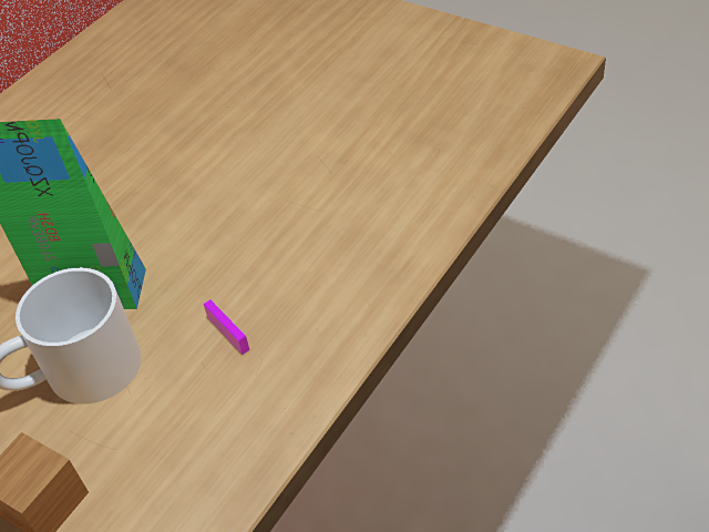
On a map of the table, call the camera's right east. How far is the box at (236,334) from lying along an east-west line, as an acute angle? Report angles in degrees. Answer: About 51 degrees.
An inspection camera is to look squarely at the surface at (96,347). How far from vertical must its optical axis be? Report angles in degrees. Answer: About 90 degrees.
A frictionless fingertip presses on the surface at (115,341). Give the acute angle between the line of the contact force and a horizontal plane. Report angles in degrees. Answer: About 0 degrees.
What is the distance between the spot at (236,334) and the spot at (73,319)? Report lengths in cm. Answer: About 13.9 cm.
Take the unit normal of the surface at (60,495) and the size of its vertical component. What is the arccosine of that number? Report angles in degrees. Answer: About 90 degrees.
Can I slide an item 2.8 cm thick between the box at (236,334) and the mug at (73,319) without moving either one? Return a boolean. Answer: True
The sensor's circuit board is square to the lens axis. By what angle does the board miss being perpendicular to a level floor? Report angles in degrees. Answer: About 48 degrees.
